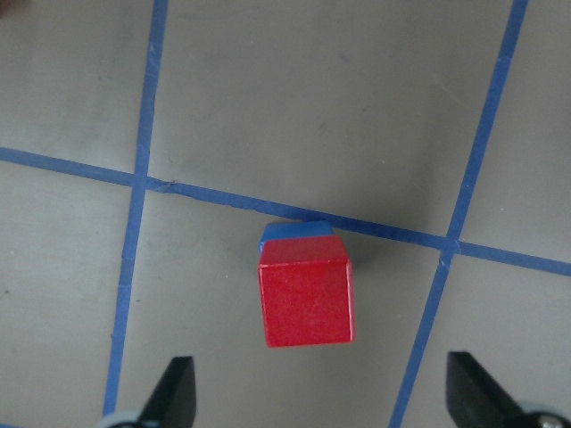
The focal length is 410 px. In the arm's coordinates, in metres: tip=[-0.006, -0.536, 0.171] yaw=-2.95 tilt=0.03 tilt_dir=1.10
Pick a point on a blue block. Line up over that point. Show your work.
Blue block: at (277, 231)
Where the gripper would land: (311, 305)
Offset right in the image ~ -0.021 m
Offset up in the image ~ 0.029 m
Image right, in the arm's axes = (cos(yaw), sin(yaw)) = (cos(-2.95), sin(-2.95)) = (-0.982, -0.190)
Image up, in the arm's axes = (-sin(yaw), cos(yaw)) = (0.190, -0.982)
Move = offset right * image right + offset up * image up = -0.021 * (-0.982, -0.190) + 0.029 * (0.190, -0.982) = (0.026, -0.024) m
New position = tip + move = (-0.006, -0.536) + (0.026, -0.024) = (0.020, -0.560) m
Distance to move = sqrt(0.026**2 + (-0.024)**2) = 0.035 m
Lined up before the move (within 0.02 m)? 0.035 >= 0.02, so no
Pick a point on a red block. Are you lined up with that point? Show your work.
Red block: at (304, 272)
Where the gripper would land: (311, 305)
Offset right in the image ~ -0.003 m
Offset up in the image ~ 0.019 m
Image right, in the arm's axes = (cos(yaw), sin(yaw)) = (cos(-2.95), sin(-2.95)) = (-0.982, -0.190)
Image up, in the arm's axes = (-sin(yaw), cos(yaw)) = (0.190, -0.982)
Move = offset right * image right + offset up * image up = -0.003 * (-0.982, -0.190) + 0.019 * (0.190, -0.982) = (0.007, -0.018) m
New position = tip + move = (-0.006, -0.536) + (0.007, -0.018) = (0.001, -0.554) m
Distance to move = sqrt(0.007**2 + (-0.018)**2) = 0.019 m
Lined up (within 0.02 m)? 0.019 < 0.02, so yes
